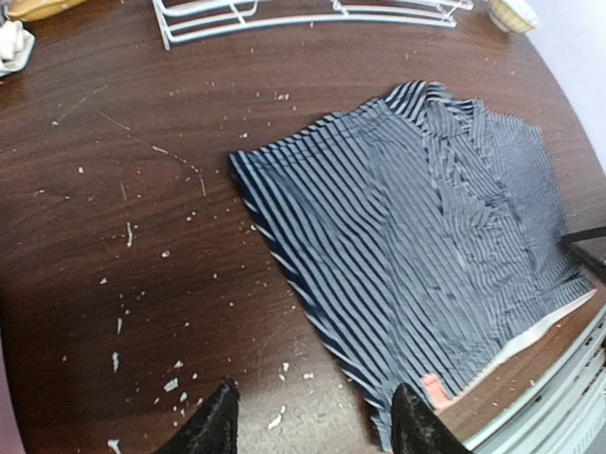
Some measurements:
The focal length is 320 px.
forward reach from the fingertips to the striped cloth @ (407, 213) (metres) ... 0.17
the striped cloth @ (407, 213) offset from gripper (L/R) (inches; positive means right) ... 3
